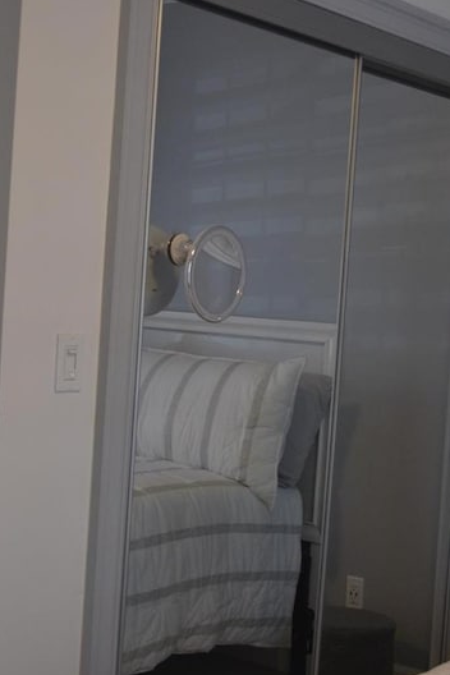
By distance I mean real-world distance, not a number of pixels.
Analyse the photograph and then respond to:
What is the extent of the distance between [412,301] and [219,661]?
1.19 metres

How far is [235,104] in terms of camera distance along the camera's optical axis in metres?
2.78

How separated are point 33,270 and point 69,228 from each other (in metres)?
0.12

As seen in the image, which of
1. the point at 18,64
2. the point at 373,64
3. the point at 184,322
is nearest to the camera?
the point at 18,64

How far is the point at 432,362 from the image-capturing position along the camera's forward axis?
11.8 ft

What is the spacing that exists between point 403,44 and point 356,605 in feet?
5.00

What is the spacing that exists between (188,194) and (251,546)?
86 centimetres

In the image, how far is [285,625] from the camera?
304 centimetres

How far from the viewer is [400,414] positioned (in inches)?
137

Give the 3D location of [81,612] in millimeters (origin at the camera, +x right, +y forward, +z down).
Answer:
(-289, 2456, 553)

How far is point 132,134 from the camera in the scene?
2.48 meters

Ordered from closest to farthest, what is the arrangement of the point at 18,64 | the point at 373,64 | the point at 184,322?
the point at 18,64 → the point at 184,322 → the point at 373,64

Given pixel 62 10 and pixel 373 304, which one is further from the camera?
pixel 373 304

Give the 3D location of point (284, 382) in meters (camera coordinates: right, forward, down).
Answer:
(0.14, 2.97, 0.11)

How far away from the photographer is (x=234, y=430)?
2.84 metres

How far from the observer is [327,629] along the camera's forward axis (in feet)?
10.5

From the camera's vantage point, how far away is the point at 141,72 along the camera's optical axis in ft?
8.16

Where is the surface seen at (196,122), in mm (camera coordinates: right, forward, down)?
(-61, 2671, -464)

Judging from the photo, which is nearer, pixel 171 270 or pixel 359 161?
pixel 171 270

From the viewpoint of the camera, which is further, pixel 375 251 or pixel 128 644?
pixel 375 251

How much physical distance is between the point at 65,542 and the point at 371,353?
3.95ft

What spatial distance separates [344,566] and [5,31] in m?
1.69

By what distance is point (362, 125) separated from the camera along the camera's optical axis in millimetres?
3159
